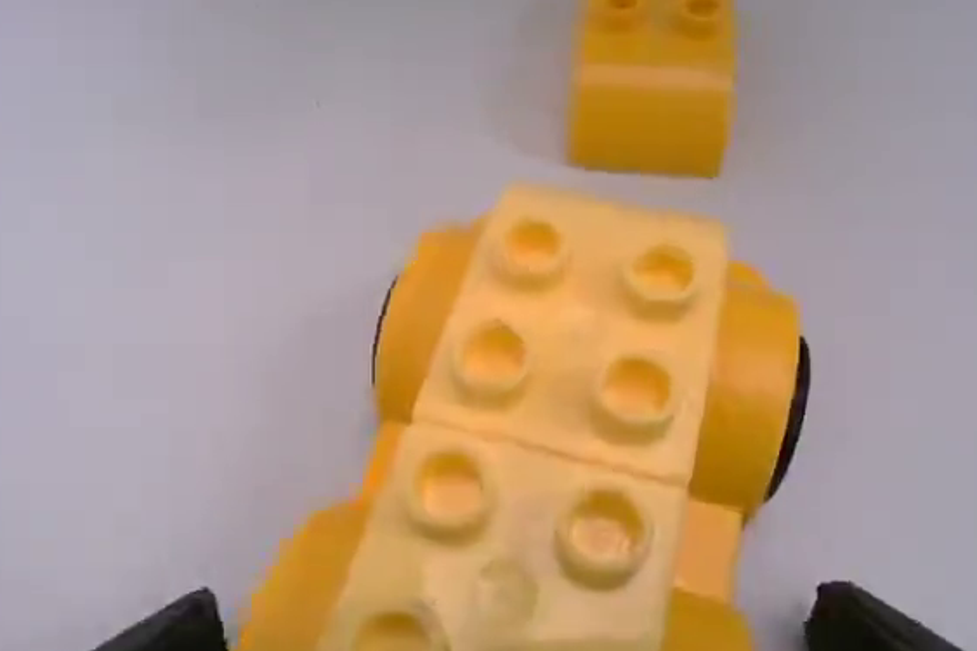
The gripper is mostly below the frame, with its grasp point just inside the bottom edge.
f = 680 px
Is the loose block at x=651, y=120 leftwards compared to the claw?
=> no
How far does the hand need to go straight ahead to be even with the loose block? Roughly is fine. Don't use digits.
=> seventy-seven millimetres
